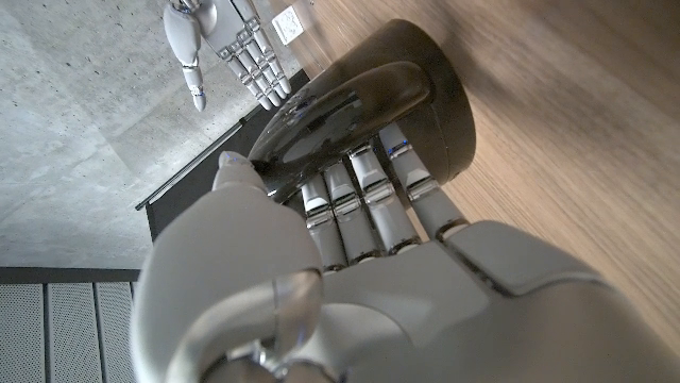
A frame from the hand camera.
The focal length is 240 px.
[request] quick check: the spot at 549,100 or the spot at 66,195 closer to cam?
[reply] the spot at 549,100
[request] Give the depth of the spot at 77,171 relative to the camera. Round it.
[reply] 89 cm
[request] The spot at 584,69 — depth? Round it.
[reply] 10 cm
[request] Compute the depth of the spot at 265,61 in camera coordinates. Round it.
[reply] 38 cm
